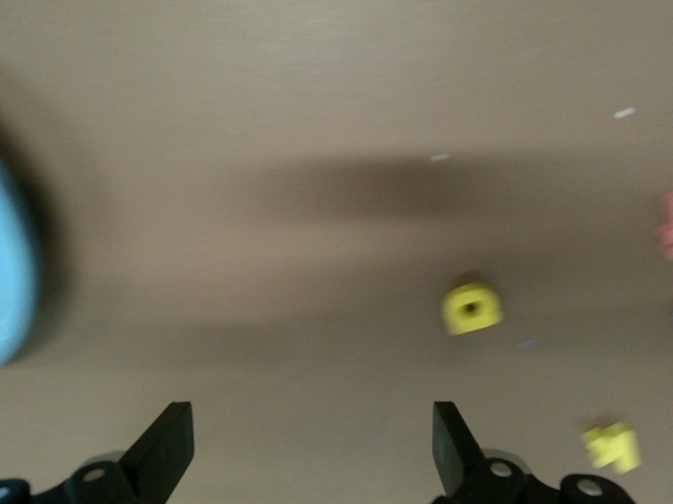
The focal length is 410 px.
The blue plate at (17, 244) is positioned to the gripper's left.
Looking down the gripper's axis, the fingertips are behind the blue plate by 4.1 cm.
Aligning the fingers with the blue plate, as seen in the wrist camera, takes a vertical move of 6.5 cm up.
